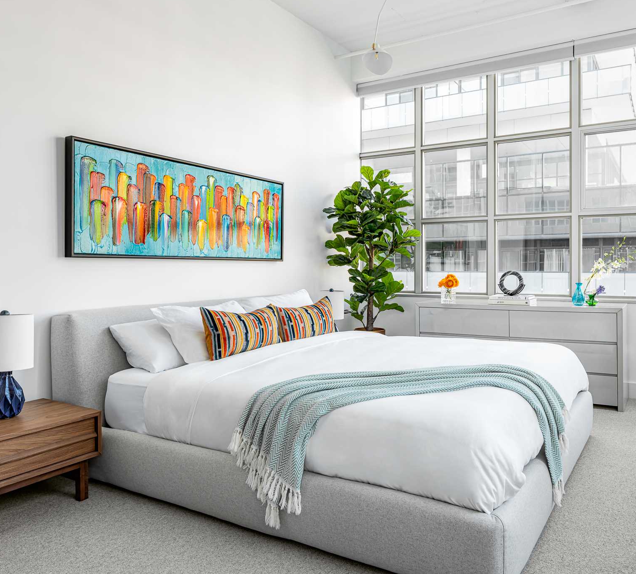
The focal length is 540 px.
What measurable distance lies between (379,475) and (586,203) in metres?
3.74

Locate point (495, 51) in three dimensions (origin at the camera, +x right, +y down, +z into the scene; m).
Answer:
(1.62, -2.14, 4.81)

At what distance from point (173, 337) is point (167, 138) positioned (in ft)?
4.40

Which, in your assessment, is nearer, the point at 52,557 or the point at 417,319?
the point at 52,557

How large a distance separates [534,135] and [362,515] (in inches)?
161

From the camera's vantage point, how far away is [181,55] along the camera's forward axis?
3.64m

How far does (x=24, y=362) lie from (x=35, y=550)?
0.78 meters

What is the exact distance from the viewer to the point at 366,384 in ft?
7.72

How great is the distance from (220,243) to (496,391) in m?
2.36

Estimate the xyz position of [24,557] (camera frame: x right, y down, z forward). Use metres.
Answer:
(-1.11, 1.02, 2.16)

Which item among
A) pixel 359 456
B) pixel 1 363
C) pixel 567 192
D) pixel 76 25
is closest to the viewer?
pixel 359 456

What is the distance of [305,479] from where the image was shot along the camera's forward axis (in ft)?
6.85

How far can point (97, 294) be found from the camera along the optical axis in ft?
10.4

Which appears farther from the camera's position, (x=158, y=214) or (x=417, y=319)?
(x=417, y=319)

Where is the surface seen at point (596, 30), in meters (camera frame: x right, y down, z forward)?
(2.34, -2.15, 4.38)

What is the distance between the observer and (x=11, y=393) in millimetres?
2530

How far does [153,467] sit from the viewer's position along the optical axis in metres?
2.57

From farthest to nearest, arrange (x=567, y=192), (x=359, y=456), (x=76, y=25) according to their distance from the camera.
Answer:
(x=567, y=192) → (x=76, y=25) → (x=359, y=456)

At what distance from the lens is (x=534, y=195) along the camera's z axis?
16.1 feet

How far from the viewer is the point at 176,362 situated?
3036 millimetres

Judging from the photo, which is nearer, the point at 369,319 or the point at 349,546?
the point at 349,546

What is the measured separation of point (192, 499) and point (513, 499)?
136 cm

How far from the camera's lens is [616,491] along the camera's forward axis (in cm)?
261
